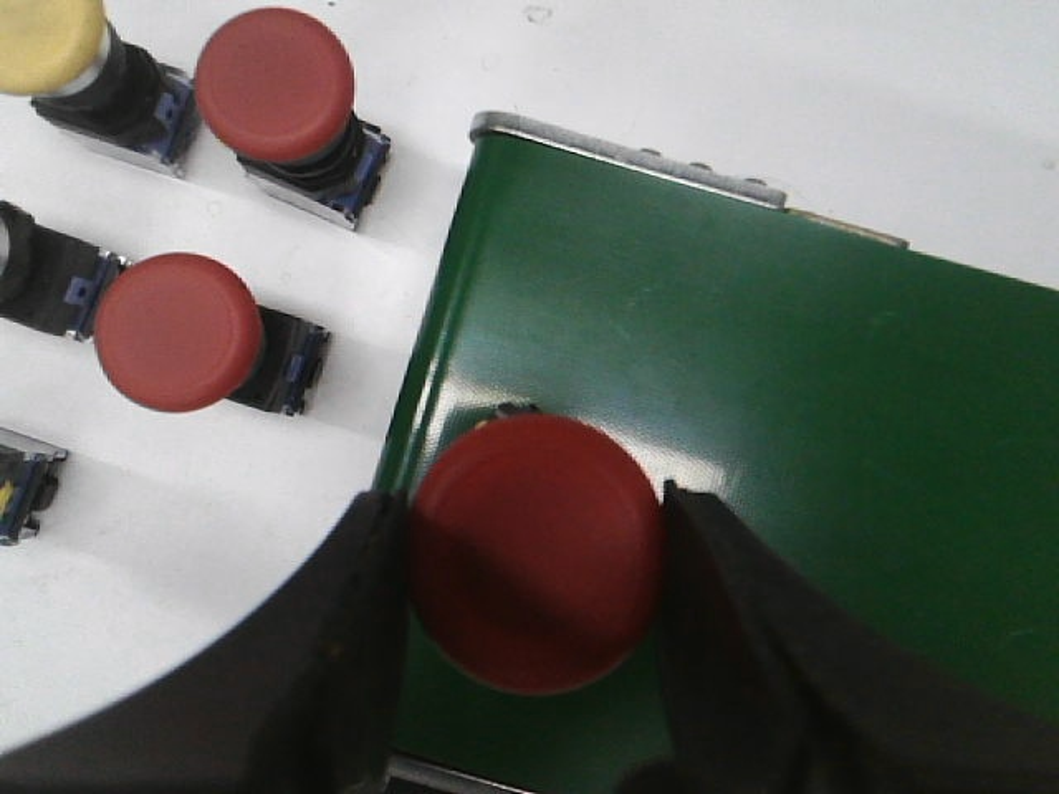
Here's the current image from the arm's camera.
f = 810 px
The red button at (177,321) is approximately 37mm in width.
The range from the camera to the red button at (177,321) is 193mm.
